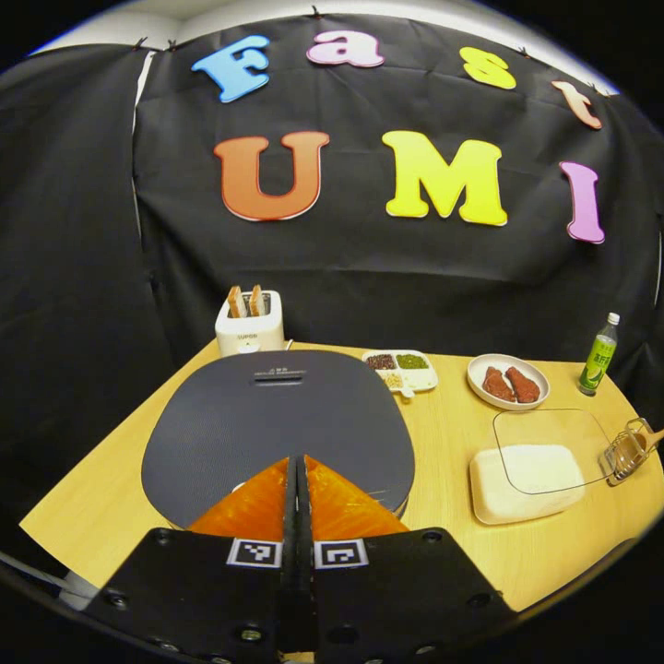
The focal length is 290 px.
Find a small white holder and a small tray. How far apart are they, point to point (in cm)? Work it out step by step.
Small white holder: pixel (246, 335), depth ≈ 48.6 cm
Small tray: pixel (418, 379), depth ≈ 54.4 cm
Gap in the image plane ≈ 33.4 cm
Depth gap = 54.4 - 48.6 = 5.8 cm
Total distance = √(gap in the image plane² + depth gap²) = √(33.4² + 5.8²) = 33.9 cm
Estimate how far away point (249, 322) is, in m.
0.495
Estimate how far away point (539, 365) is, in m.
0.575
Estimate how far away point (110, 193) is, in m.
0.583
